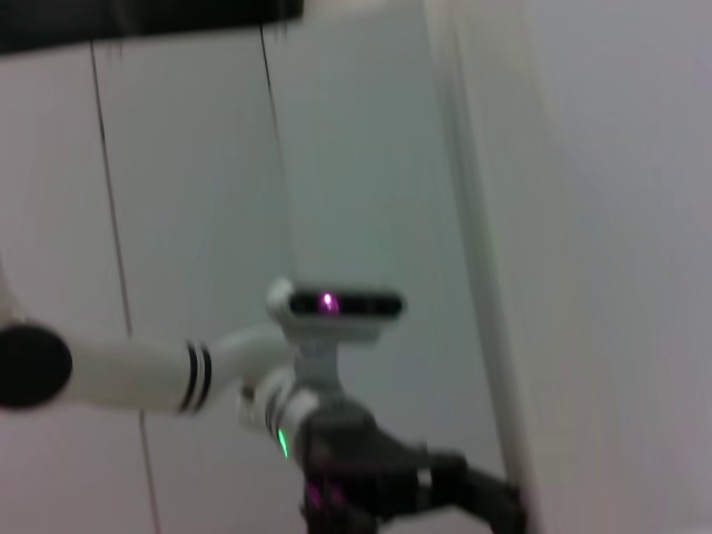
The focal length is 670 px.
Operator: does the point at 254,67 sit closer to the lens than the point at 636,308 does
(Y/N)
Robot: N
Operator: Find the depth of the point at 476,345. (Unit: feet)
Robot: 5 feet
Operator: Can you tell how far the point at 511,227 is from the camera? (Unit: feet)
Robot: 4 feet
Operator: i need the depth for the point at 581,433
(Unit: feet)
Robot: 3 feet
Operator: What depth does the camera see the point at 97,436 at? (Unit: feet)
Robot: 4 feet
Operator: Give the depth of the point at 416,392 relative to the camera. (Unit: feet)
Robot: 5 feet
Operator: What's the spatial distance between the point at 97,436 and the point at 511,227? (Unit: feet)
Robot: 3 feet
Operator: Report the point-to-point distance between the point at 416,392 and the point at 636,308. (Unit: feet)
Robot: 2 feet
